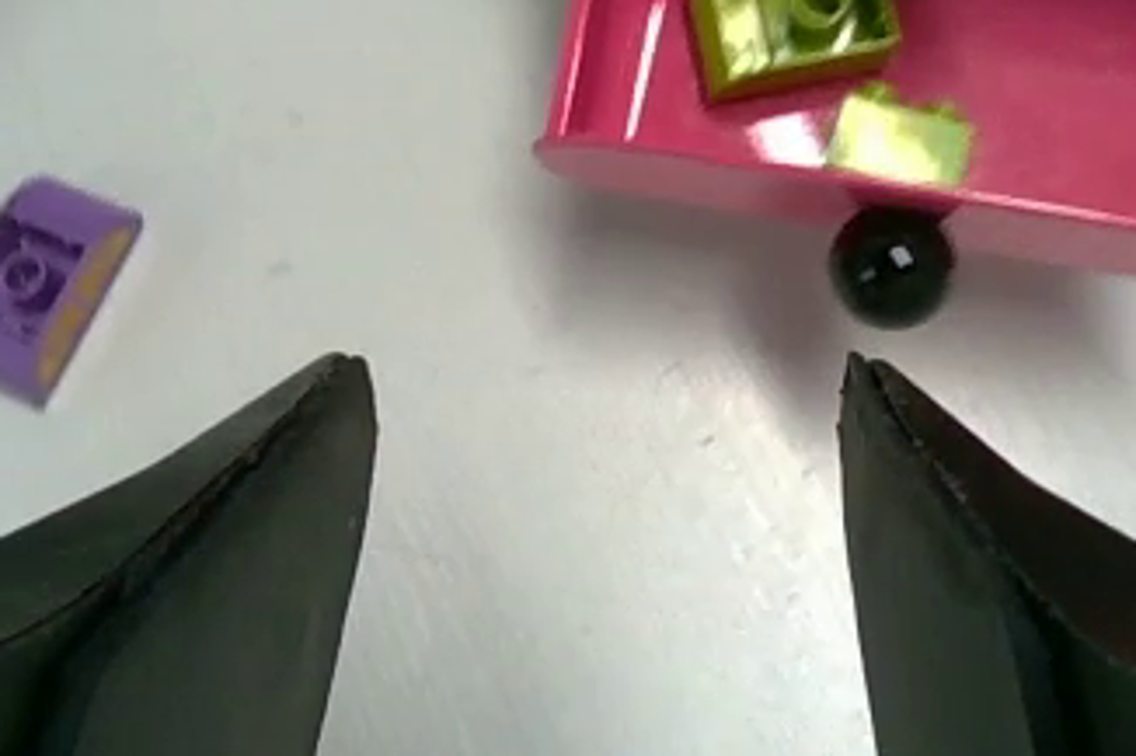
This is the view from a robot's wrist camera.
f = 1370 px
With the camera held level facing north, which way from centre lies the purple lego at pixel (54, 252), east or west? West
From the camera's view, which side of the purple lego at pixel (54, 252) faces away from the dark round knob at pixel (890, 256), left or right, so a sideways reach there won't hit the dark round knob? Left
If you read the photo like a line of Hebrew text, does the dark round knob come before or after the middle? Before
